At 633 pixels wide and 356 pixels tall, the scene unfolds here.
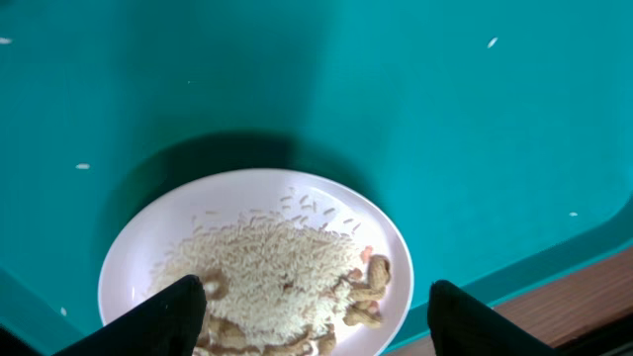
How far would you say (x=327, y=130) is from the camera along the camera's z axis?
6.91 inches

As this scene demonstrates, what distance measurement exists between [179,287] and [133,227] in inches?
4.03

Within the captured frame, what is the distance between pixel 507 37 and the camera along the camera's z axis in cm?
16.6

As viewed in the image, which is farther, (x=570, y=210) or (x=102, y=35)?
(x=570, y=210)

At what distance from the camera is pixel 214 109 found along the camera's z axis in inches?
6.45

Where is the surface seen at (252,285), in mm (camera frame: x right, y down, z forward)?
(-39, 65, 195)

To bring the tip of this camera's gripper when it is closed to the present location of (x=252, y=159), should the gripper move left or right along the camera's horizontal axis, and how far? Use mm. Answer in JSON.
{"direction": "left", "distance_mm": 34}

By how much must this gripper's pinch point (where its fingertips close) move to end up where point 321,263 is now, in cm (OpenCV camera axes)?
(0.4, 1.9, 10.5)

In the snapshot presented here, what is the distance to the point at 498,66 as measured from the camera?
0.565 ft

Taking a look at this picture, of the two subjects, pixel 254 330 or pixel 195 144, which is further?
pixel 254 330

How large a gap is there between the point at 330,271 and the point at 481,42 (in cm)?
15.5

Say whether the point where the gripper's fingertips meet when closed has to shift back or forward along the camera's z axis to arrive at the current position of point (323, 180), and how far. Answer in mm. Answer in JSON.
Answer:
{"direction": "forward", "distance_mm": 73}

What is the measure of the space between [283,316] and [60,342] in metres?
0.145

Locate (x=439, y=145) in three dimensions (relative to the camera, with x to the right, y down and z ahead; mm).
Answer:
(71, -19, 187)

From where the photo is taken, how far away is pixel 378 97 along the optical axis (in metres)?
0.172

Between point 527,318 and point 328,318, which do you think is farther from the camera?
point 527,318

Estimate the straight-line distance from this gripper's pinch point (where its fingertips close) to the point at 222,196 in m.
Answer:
0.094

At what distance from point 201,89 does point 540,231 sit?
0.238 meters

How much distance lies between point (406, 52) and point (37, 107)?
0.602 feet

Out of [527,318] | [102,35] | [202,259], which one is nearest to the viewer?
[102,35]

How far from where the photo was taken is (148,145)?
0.549ft

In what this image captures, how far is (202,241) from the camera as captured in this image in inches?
7.34

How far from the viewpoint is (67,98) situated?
154 millimetres

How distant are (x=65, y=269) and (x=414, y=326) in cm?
23.6

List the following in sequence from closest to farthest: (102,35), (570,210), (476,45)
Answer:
(102,35) → (476,45) → (570,210)

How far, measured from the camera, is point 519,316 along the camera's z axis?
26.5 cm

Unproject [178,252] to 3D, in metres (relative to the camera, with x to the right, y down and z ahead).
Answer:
(-0.081, 0.043, 0.187)
